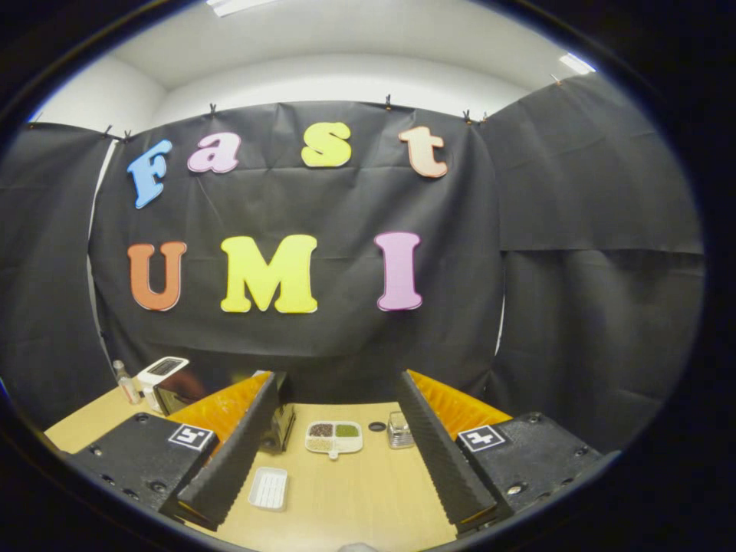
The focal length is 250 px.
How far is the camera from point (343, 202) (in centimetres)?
83.3

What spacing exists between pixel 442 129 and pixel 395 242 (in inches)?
25.47

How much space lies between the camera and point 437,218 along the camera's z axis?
33.06 inches

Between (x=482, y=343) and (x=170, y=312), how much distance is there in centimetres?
123.7

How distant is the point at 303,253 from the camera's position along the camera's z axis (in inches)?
32.38

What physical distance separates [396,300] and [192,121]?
128.5 cm

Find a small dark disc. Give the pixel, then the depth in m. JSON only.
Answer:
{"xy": [376, 425], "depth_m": 0.616}

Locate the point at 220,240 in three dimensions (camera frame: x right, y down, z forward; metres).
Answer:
(-0.530, -0.152, 0.771)

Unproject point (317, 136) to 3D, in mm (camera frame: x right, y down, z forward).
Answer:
(-176, -619, 787)

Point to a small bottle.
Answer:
(125,382)

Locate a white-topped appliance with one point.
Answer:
(163,374)

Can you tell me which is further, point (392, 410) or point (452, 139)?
point (452, 139)

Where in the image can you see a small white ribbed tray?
(268,488)

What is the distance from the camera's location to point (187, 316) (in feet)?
2.399

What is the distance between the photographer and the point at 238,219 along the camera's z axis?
77.8 centimetres

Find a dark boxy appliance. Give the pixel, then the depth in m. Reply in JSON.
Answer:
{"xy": [280, 425], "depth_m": 0.463}

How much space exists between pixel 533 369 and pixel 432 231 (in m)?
0.682

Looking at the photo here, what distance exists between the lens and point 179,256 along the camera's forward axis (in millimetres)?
730

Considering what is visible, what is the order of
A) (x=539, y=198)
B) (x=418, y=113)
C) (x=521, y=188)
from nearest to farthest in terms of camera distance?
(x=539, y=198) < (x=521, y=188) < (x=418, y=113)

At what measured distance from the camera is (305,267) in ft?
2.696

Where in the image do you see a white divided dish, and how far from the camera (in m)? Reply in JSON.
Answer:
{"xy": [333, 455], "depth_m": 0.459}

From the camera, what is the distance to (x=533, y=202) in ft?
2.249
